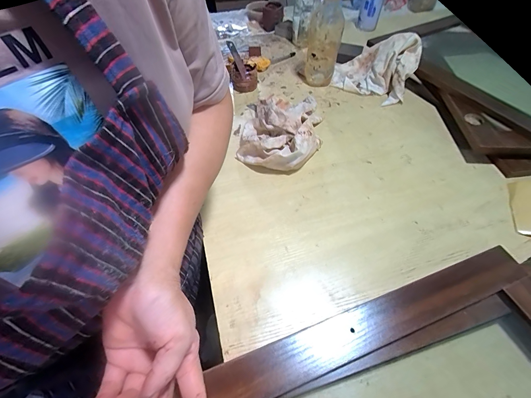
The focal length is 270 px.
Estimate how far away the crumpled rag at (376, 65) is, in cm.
60.9
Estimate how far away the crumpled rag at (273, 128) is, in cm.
53.1
